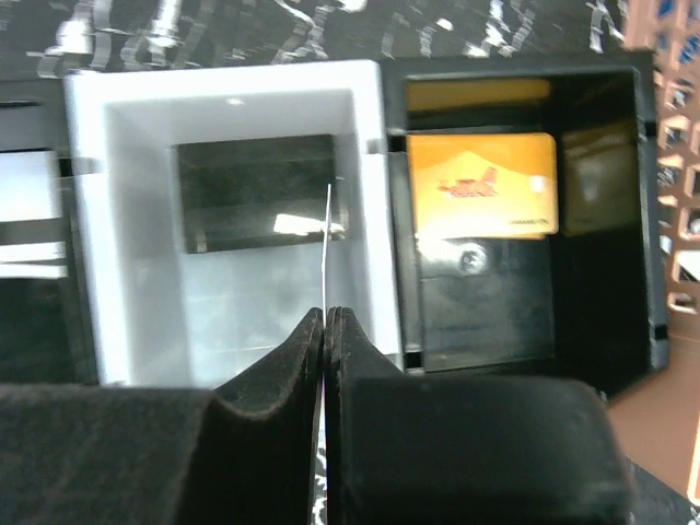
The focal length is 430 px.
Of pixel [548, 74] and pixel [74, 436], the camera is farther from pixel [548, 74].
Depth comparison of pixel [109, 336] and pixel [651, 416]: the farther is pixel [651, 416].
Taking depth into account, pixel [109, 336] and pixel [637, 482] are 322 mm apart.
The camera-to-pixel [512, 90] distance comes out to 198 mm.
